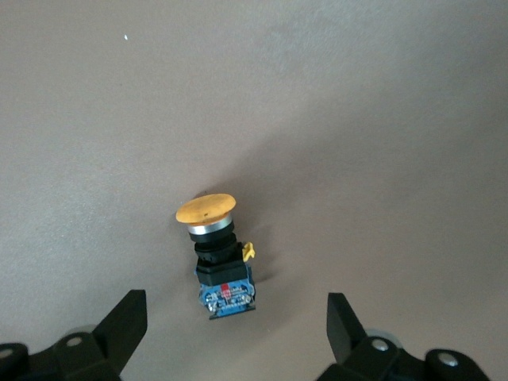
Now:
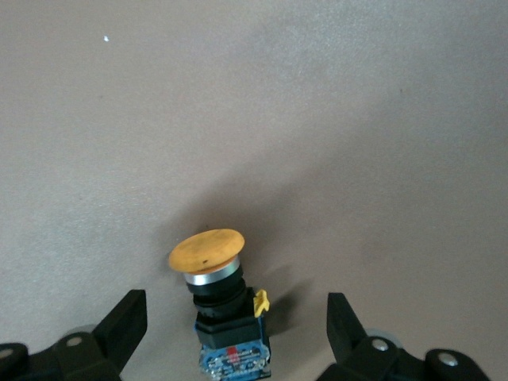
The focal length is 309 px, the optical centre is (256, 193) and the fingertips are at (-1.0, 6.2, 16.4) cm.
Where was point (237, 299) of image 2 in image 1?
[229, 247]
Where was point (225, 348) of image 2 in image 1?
[220, 285]
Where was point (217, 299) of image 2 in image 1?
[214, 246]
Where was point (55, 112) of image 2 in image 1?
[82, 96]
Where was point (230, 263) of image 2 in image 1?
[225, 217]
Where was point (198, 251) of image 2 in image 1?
[200, 207]
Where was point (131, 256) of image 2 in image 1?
[143, 216]
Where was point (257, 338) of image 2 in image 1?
[245, 278]
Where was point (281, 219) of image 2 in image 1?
[265, 187]
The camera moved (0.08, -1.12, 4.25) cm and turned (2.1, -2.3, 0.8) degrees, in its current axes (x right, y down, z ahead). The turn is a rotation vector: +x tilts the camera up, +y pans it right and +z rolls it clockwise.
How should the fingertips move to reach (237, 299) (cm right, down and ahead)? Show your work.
Match in image 1: (229, 247)
Lens distortion: small
Corrected for the turn = (229, 247) rotated by (-2.1, 2.3, -0.8) degrees = (242, 259)
Parallax in y = 259 - 299 = -40 px
Pixels from centre = 259 - 193 = 66 px
Depth = (focal length * move down - pixels from centre * move ahead) / parallax = (309 * (-1.12) - 66 * 4.25) / (-40) = (-346.08 - 280.5) / (-40) = -626.58 / (-40) = 15.7 cm
Right of the camera = (x - centre x) * depth / focal length = (237 - 256) * 15.7 / 309 = -1.0 cm
Down from the camera = (y - centre y) * depth / focal length = (299 - 193) * 15.7 / 309 = 5.4 cm
From the fingertips = (right, down, depth) - fingertips = (-1.0, 5.4, 15.7) - (-1.0, 6.2, 16.4) = (0.0, -0.8, -0.7) cm
Would closing now pinch that exact spot? yes
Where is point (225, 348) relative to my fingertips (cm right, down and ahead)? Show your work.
Match in image 1: (220, 285)
Lens distortion: small
Corrected for the turn = (220, 285) rotated by (-2.1, 2.3, -0.8) degrees = (234, 298)
Parallax in y = 298 - 348 = -50 px
Pixels from centre = 298 - 193 = 105 px
Depth = (focal length * move down - pixels from centre * move ahead) / parallax = (309 * (-1.12) - 105 * 4.25) / (-50) = (-346.08 - 446.25) / (-50) = -792.33 / (-50) = 15.8 cm
Right of the camera = (x - centre x) * depth / focal length = (225 - 256) * 15.8 / 309 = -1.6 cm
Down from the camera = (y - centre y) * depth / focal length = (348 - 193) * 15.8 / 309 = 7.9 cm
From the fingertips = (right, down, depth) - fingertips = (-1.6, 7.9, 15.8) - (-1.0, 6.2, 16.4) = (-0.6, 1.7, -0.6) cm
Would closing now pinch that exact spot? maybe
